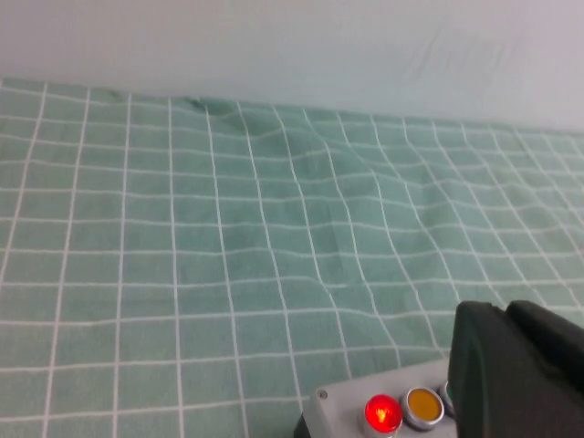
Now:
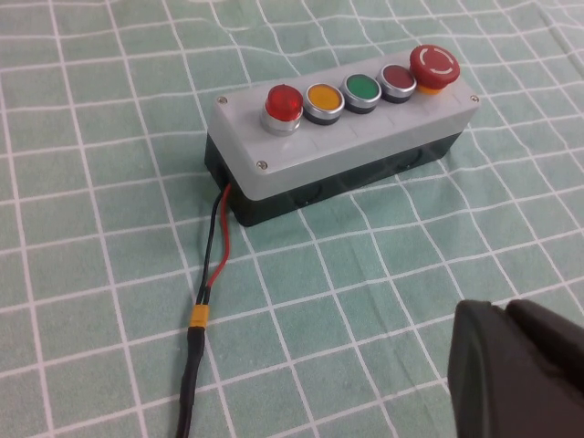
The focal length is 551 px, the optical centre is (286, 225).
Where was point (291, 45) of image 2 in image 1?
[386, 306]
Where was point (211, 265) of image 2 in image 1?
out of view
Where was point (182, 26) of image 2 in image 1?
[287, 284]
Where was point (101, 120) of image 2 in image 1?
[202, 380]
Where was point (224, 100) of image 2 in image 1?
[324, 395]
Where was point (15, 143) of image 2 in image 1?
[122, 399]
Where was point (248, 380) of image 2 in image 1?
out of view
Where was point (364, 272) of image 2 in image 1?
out of view
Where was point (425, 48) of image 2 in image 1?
hidden
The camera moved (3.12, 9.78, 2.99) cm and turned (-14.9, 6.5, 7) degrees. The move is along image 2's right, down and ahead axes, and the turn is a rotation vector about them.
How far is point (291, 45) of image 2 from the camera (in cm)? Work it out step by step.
In image 1: (386, 306)
Lens distortion: small
Without the rotation = (386, 306) rotated by (14.9, -6.5, -7) degrees = (322, 153)
Shift in y = 153 - 45 = 108 px
Pixels from centre = 153 - 225 = -72 px
Depth = (focal length · move down - pixels from centre · move ahead) / shift = (551 · 9.78 - (-72) · 2.99) / 108 = (5388.78 - (-215.28)) / 108 = 5604.06 / 108 = 51.9 cm
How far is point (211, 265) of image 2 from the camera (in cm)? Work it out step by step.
In image 1: out of view, so can't triangulate
Depth by eye ≈ 37.8 cm
